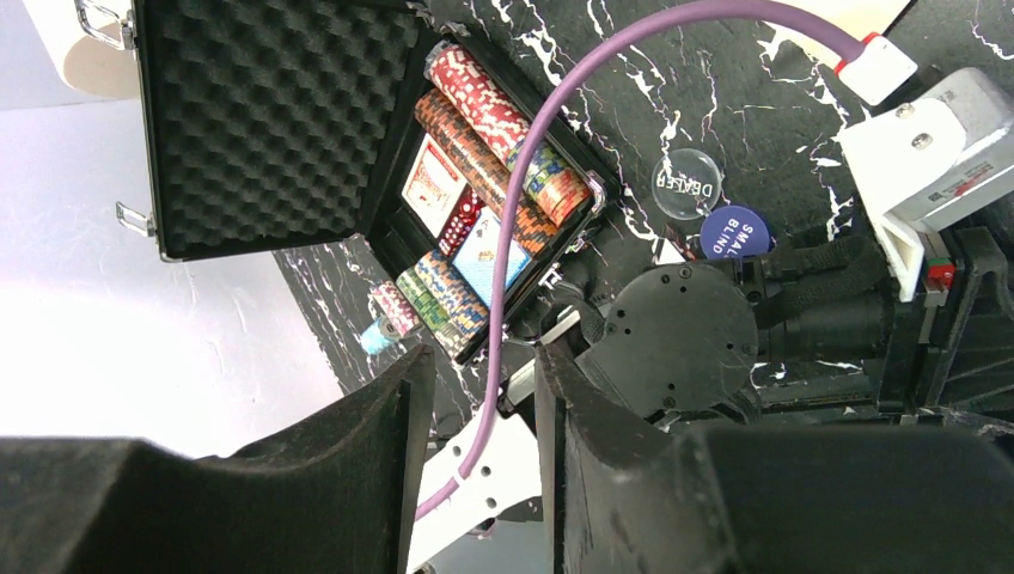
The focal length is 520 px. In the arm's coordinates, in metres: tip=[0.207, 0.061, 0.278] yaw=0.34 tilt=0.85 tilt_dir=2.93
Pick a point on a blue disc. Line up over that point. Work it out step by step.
Blue disc: pixel (733, 230)
Where the gripper would land: (786, 180)
Offset right in the picture: about -0.025 m
Offset up in the picture: about -0.038 m
Picture right, in the arm's axes = (cos(yaw), sin(yaw)) = (cos(0.34), sin(0.34)) = (0.943, 0.333)
Picture up, in the arm's axes = (-sin(yaw), cos(yaw)) = (-0.333, 0.943)
Move = offset right * picture right + offset up * picture up = -0.025 * (0.943, 0.333) + (-0.038) * (-0.333, 0.943) = (-0.011, -0.044) m
New position = tip + move = (0.207, 0.061) + (-0.011, -0.044) = (0.196, 0.017) m
Distance to move = sqrt((-0.011)^2 + (-0.044)^2) = 0.045 m
Lined up to begin with (within 0.02 m)? 0.045 >= 0.02, so no
